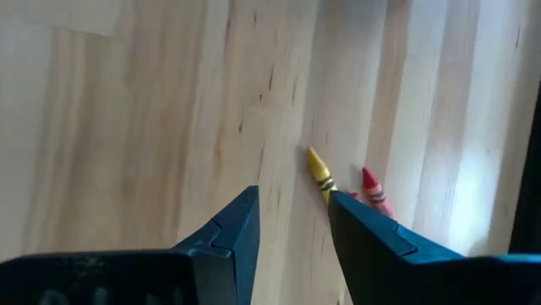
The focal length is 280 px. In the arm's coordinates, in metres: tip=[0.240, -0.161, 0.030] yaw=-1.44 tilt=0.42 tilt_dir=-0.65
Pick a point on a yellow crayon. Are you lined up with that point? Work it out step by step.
Yellow crayon: pixel (318, 168)
Spot straight below the gripper: (272, 182)
Offset right in the picture ≈ 0.025 m
Offset up in the picture ≈ 0.008 m
Picture right, in the arm's axes = (cos(yaw), sin(yaw)) = (cos(-1.44), sin(-1.44)) = (0.130, -0.991)
Picture up, in the arm's axes = (-sin(yaw), cos(yaw)) = (0.991, 0.130)
Move = offset right × picture right + offset up × picture up = 0.025 × (0.130, -0.991) + 0.008 × (0.991, 0.130) = (0.011, -0.024) m
New position = tip + move = (0.240, -0.161) + (0.011, -0.024) = (0.251, -0.185) m
Distance to move = √(0.011² + (-0.024)²) = 0.026 m
Lined up (within 0.02 m)? 0.026 ≥ 0.02, so no
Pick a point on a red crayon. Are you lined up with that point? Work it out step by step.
Red crayon: pixel (376, 197)
Spot straight below the gripper: (272, 182)
Offset right in the picture ≈ 0.065 m
Offset up in the picture ≈ -0.012 m
Picture right, in the arm's axes = (cos(yaw), sin(yaw)) = (cos(-1.44), sin(-1.44)) = (0.130, -0.991)
Picture up, in the arm's axes = (-sin(yaw), cos(yaw)) = (0.991, 0.130)
Move = offset right × picture right + offset up × picture up = 0.065 × (0.130, -0.991) + (-0.012) × (0.991, 0.130) = (-0.003, -0.066) m
New position = tip + move = (0.240, -0.161) + (-0.003, -0.066) = (0.237, -0.227) m
Distance to move = √((-0.003)² + (-0.066)²) = 0.066 m
Lined up (within 0.02 m)? 0.066 ≥ 0.02, so no
